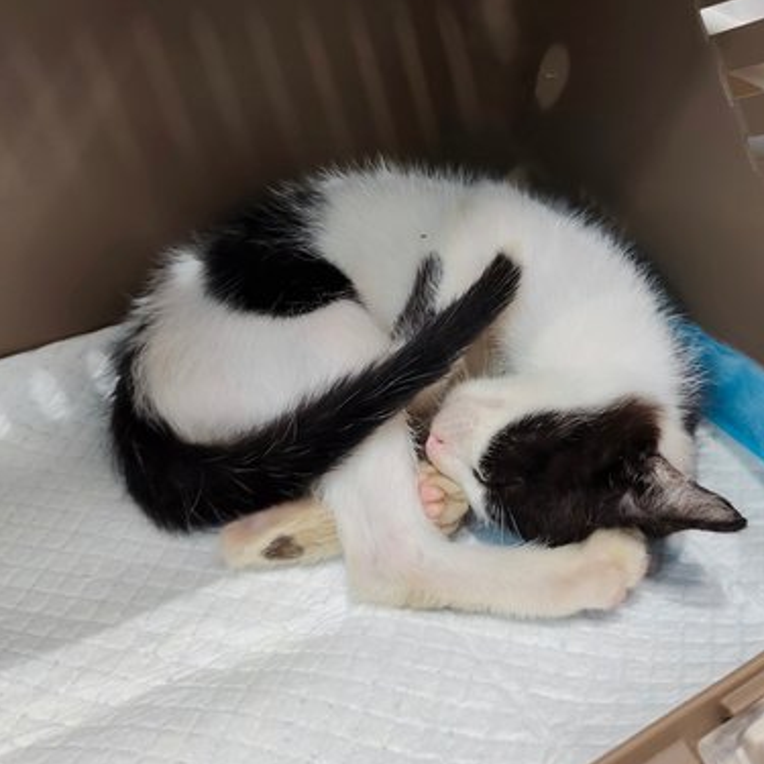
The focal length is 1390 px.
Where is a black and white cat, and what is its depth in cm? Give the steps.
Pixel: (339, 386)
Edges: (131, 324), (742, 520)
Size in pixels = √((742 - 131)² + (520 - 324)²) = 642 px
True size ≈ 25.0 cm
Distance from the camera = focal length × true size / size in pixels = 1390 × 25.0 / 642 = 54.1 cm
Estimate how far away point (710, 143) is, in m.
0.573
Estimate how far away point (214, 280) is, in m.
0.578
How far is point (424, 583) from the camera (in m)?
0.515
